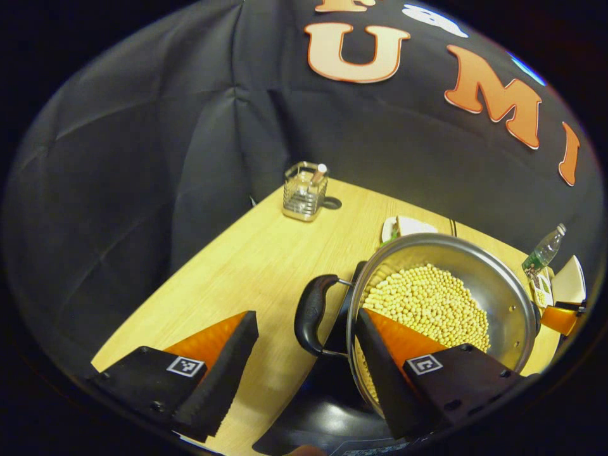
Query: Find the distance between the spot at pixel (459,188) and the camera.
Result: around 49 centimetres
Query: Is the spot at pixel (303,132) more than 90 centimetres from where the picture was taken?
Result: no
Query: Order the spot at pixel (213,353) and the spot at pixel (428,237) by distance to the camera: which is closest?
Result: the spot at pixel (213,353)
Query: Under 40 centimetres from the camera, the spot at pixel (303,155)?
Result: no
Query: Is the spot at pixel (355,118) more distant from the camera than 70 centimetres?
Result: no
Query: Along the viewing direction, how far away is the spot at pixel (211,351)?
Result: around 9 centimetres
